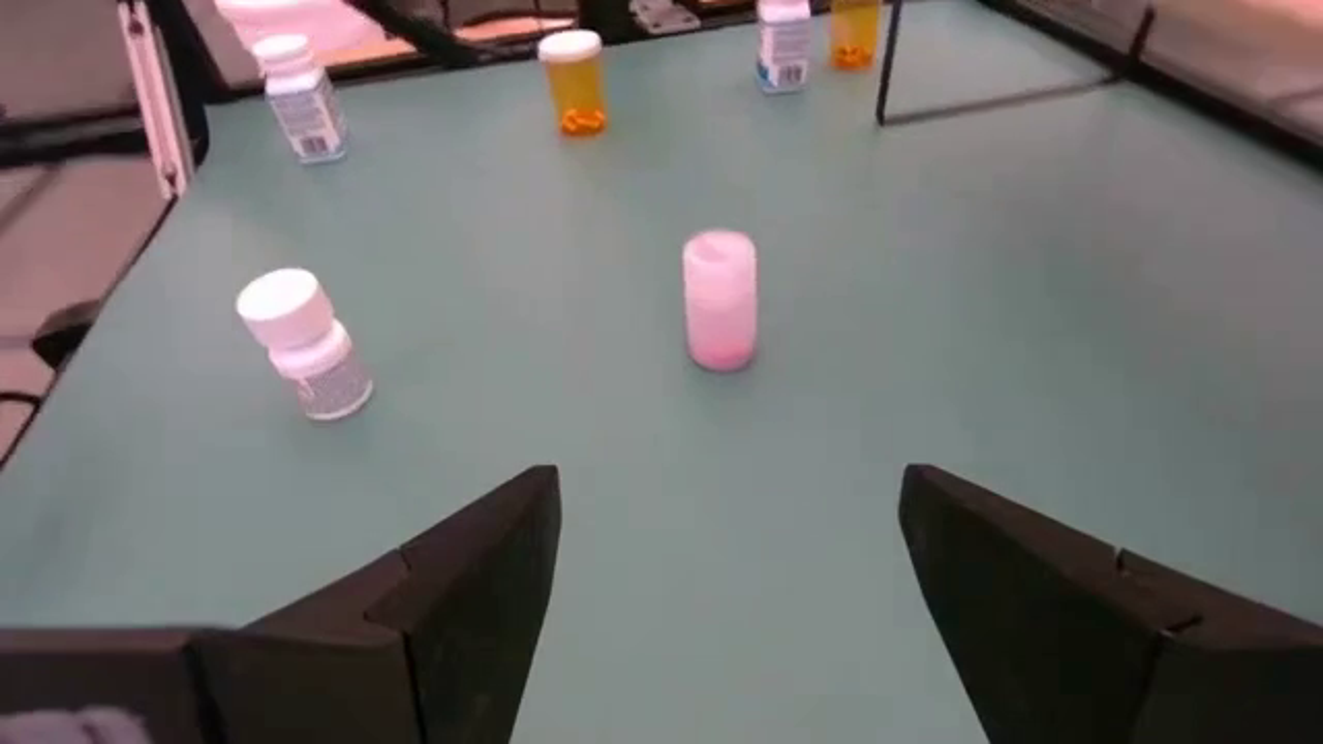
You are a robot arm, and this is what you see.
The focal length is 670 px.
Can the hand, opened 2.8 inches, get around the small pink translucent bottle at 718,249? yep
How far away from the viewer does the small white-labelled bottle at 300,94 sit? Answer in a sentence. Along the camera's viewing axis, the small white-labelled bottle at 300,94 is 19.1 inches out.
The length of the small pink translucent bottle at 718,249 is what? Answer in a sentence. The span of the small pink translucent bottle at 718,249 along its longest direction is 2.6 inches.
